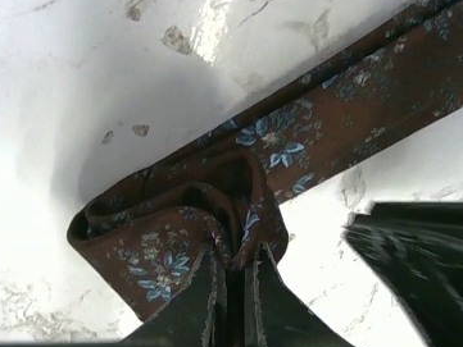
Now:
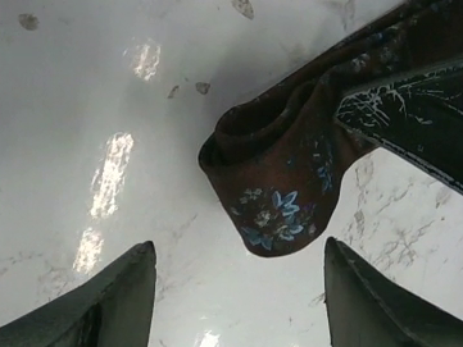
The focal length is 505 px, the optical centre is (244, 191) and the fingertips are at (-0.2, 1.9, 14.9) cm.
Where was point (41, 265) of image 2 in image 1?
[1, 291]
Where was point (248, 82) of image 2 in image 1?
[196, 119]
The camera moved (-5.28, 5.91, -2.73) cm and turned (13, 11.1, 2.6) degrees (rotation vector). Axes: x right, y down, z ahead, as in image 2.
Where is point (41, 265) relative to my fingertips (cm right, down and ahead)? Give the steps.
Match in image 1: (1, 291)
Lens distortion: small
Corrected for the turn = (1, 291) rotated by (-13, -11.1, -2.6) degrees = (-154, 457)
Shift in x = -154 - 41 = -195 px
Pixels from centre = -154 - 244 = -398 px
Depth = (focal length × move right - pixels from centre × move ahead) / shift = (505 × (-5.28) - (-398) × (-2.73)) / (-195) = (-2666.4 - 1086.54) / (-195) = -3752.94 / (-195) = 19.2 cm
Right of the camera = (x - centre x) × depth / focal length = (41 - 244) × 19.2 / 505 = -7.7 cm
Down from the camera = (y - centre y) × depth / focal length = (265 - 191) × 19.2 / 505 = 2.8 cm
Offset = (right, down, depth) - fingertips = (-7.7, 2.8, 19.2) - (-0.2, 1.9, 14.9) = (-7.5, 0.9, 4.3) cm
Between the fingers? no
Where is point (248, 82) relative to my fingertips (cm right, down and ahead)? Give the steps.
Match in image 1: (196, 119)
Lens distortion: small
Corrected for the turn = (196, 119) rotated by (-13, -11.1, -2.6) degrees = (94, 239)
Shift in y = 239 - 82 = 157 px
Pixels from centre = 239 - 191 = 48 px
Depth = (focal length × move down - pixels from centre × move ahead) / shift = (505 × 5.91 - 48 × (-2.73)) / 157 = (2984.55 - (-131.04)) / 157 = 3115.59 / 157 = 19.8 cm
Right of the camera = (x - centre x) × depth / focal length = (248 - 244) × 19.8 / 505 = 0.2 cm
Down from the camera = (y - centre y) × depth / focal length = (82 - 191) × 19.8 / 505 = -4.3 cm
Offset = (right, down, depth) - fingertips = (0.2, -4.3, 19.8) - (-0.2, 1.9, 14.9) = (0.4, -6.2, 4.9) cm
Between the fingers? no
